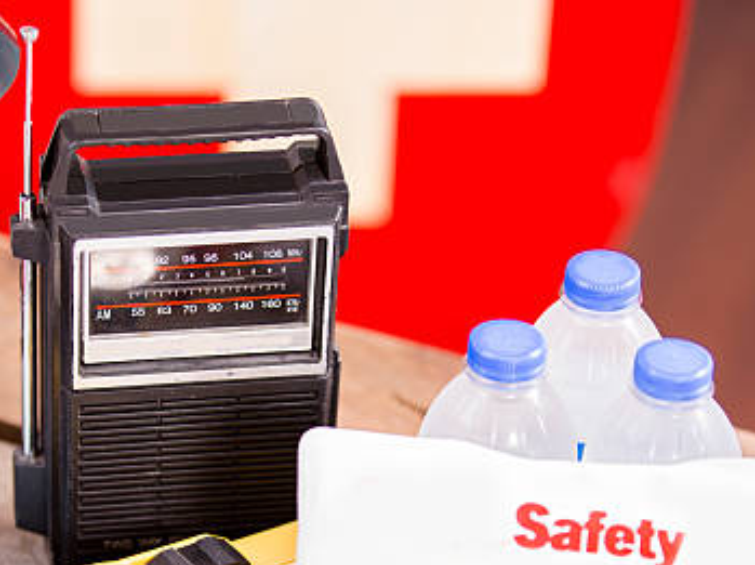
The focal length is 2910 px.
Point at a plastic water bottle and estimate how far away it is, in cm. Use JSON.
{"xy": [595, 334], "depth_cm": 115.8}
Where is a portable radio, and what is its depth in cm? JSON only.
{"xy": [174, 321], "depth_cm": 115.5}
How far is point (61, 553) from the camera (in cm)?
120.6
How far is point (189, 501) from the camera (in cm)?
119.9
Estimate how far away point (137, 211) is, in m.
1.131
